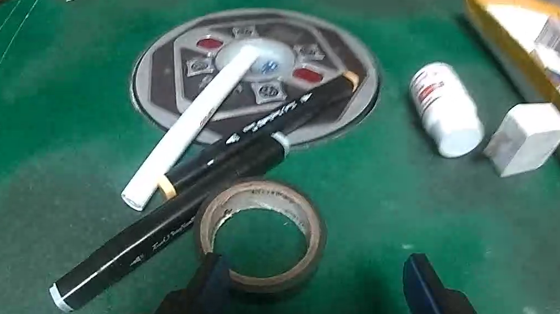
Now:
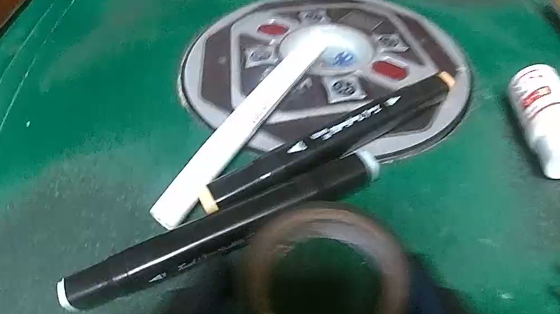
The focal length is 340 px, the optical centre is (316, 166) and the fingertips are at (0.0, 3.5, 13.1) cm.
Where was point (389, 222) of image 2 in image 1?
[306, 191]
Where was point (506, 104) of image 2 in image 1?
[408, 99]
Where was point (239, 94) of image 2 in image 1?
[183, 99]
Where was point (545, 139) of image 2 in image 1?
[439, 124]
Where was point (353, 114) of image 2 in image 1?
[275, 110]
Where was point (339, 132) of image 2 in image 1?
[265, 125]
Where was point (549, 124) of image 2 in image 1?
[441, 112]
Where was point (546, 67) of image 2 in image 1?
[442, 65]
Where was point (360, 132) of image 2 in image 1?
[281, 124]
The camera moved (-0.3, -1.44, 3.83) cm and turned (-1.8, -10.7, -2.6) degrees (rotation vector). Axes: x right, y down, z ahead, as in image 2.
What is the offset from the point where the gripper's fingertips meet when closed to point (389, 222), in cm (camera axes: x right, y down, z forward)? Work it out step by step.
In image 1: (306, 191)
Lens distortion: small
Without the rotation = (306, 191) rotated by (1.8, 10.7, 2.6) degrees = (369, 181)
Shift in y = 181 - 222 = -41 px
Pixels from centre = 181 - 166 = 15 px
Depth = (focal length * move down - pixels from centre * move ahead) / shift = (340 * (-1.44) - 15 * 3.83) / (-41) = (-489.6 - 57.45) / (-41) = -547.05 / (-41) = 13.3 cm
Right of the camera = (x - centre x) * depth / focal length = (389 - 316) * 13.3 / 340 = 2.9 cm
Down from the camera = (y - centre y) * depth / focal length = (222 - 166) * 13.3 / 340 = 2.2 cm
From the fingertips = (right, down, depth) - fingertips = (2.9, 2.2, 13.3) - (0.0, 3.5, 13.1) = (2.9, -1.3, 0.2) cm
Between the fingers? maybe
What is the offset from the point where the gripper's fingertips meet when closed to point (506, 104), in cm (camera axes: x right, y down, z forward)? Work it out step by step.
In image 1: (408, 99)
Lens distortion: too large to triangulate
Depth by eye ~ 18.7 cm
Right of the camera ~ 12.0 cm
Down from the camera ~ -4.0 cm
From the fingertips = (right, down, depth) - fingertips = (12.0, -4.0, 18.7) - (0.0, 3.5, 13.1) = (12.0, -7.5, 5.6) cm
Between the fingers? no
